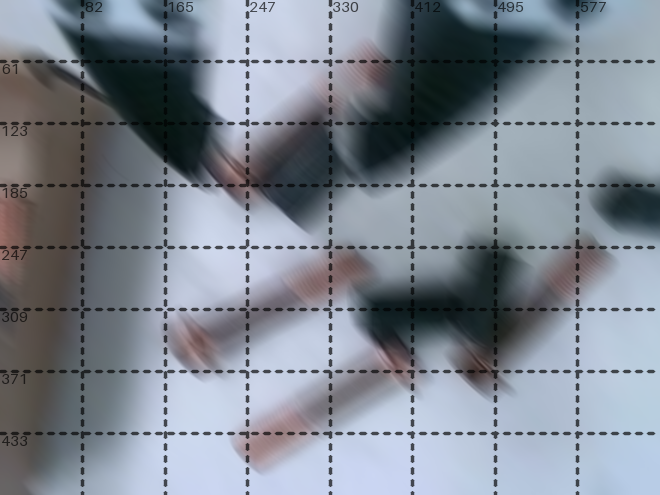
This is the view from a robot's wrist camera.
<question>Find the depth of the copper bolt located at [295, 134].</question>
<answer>From the lens, the copper bolt located at [295, 134] is about 17.4 cm away.</answer>
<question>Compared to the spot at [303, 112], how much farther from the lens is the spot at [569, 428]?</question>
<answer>The range offset of the spot at [569, 428] beyond the spot at [303, 112] is 3.4 cm.</answer>
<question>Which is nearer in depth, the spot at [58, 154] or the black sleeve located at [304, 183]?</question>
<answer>Between the spot at [58, 154] and the black sleeve located at [304, 183], the one that comes first in depth is the spot at [58, 154].</answer>
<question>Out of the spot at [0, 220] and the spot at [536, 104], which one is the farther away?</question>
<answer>Of the spot at [0, 220] and the spot at [536, 104], the one with the larger depth is the spot at [536, 104].</answer>
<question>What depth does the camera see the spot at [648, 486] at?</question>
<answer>The depth of the spot at [648, 486] is 21.8 cm.</answer>
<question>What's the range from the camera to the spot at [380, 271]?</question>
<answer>The z-distance from the camera to the spot at [380, 271] is 19.2 cm.</answer>
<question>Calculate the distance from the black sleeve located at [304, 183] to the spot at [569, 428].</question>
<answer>The segment joining the black sleeve located at [304, 183] and the spot at [569, 428] has a length of 14.7 cm.</answer>
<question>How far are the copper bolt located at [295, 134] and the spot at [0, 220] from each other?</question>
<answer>Measured point to point, the copper bolt located at [295, 134] and the spot at [0, 220] are 10.1 cm apart.</answer>
